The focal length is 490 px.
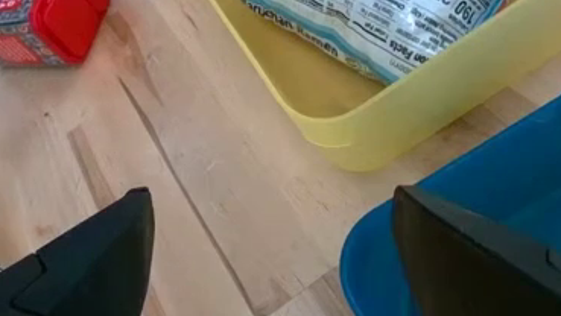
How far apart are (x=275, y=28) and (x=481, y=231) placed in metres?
0.20

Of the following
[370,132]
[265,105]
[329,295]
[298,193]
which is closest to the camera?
[370,132]

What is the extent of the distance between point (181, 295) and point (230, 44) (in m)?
0.14

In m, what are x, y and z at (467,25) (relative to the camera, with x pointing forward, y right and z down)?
(0.194, 0.072, -0.051)

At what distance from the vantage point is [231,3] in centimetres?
28.2

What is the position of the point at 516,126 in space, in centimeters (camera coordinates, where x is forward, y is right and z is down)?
(14.2, 6.5, -0.9)

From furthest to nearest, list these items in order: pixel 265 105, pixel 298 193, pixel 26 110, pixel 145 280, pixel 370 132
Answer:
pixel 26 110 → pixel 265 105 → pixel 298 193 → pixel 370 132 → pixel 145 280

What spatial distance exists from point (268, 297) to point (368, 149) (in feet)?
0.25

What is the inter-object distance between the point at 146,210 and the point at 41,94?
247 millimetres

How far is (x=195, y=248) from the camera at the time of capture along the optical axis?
0.23 meters

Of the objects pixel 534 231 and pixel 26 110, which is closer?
pixel 534 231

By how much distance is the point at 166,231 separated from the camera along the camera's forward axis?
0.775 ft

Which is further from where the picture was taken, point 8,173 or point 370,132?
point 8,173

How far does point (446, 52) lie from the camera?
157 millimetres

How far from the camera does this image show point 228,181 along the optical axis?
0.783 ft

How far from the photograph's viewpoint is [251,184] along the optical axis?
9.23 inches

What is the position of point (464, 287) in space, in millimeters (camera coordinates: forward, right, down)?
(91, 32, 23)

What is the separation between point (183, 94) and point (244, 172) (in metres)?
0.06

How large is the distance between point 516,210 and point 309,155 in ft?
0.28

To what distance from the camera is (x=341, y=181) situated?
0.22 m

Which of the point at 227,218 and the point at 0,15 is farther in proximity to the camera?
the point at 0,15

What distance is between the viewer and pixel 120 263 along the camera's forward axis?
8.1cm

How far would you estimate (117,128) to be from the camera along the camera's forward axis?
27.2 cm
